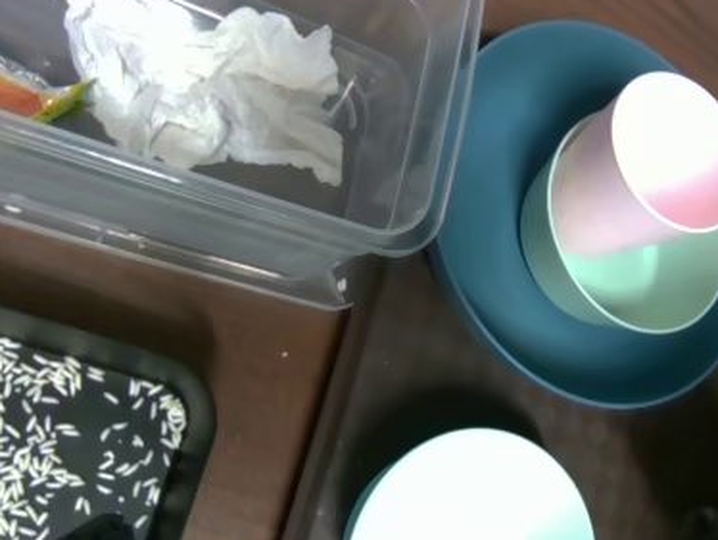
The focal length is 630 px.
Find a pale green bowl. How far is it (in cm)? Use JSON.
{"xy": [647, 291], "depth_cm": 34.7}
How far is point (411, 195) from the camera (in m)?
0.229
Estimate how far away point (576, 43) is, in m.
0.338
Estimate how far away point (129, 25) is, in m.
0.264
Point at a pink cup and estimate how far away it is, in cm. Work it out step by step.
Pixel: (651, 177)
Edges: (626, 88), (661, 241)
Apparent size = √((661 − 626)² + (241 − 88)²) = 157 px
Physical size ≈ 7.2 cm
Distance = focal length × physical size ÷ apparent size = 630 × 7.2 ÷ 157 = 28.9 cm
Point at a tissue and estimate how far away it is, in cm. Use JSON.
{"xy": [208, 95], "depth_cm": 26.6}
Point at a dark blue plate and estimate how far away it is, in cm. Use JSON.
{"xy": [553, 72], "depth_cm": 34.2}
